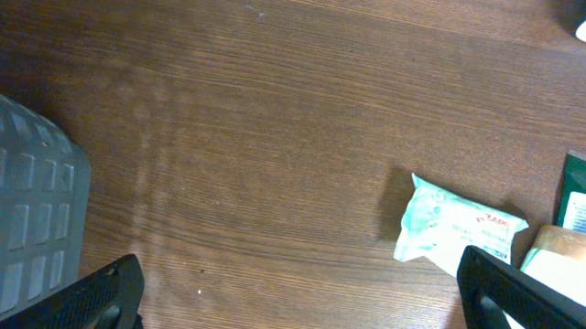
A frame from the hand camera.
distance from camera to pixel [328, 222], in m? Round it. Close to 0.29 metres.
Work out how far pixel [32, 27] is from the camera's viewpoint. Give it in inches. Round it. Maybe 12 inches.
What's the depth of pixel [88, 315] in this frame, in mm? Around 65 millimetres.
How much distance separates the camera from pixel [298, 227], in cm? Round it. Estimated at 29 centimetres.
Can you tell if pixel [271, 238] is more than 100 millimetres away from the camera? yes
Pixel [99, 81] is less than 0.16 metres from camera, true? no
